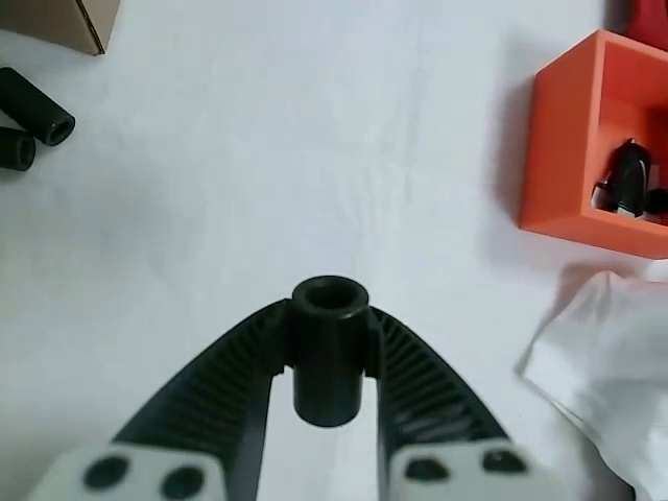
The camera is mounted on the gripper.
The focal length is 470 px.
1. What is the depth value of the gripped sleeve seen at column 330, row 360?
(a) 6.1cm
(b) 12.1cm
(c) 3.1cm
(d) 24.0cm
b
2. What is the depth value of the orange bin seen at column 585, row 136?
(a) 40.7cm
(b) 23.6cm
b
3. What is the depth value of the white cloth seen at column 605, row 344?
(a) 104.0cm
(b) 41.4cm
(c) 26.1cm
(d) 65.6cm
c
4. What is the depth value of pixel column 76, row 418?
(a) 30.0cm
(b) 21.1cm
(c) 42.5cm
b
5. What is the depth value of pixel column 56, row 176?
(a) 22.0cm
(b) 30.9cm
a
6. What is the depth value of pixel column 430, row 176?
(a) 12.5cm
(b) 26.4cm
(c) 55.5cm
b
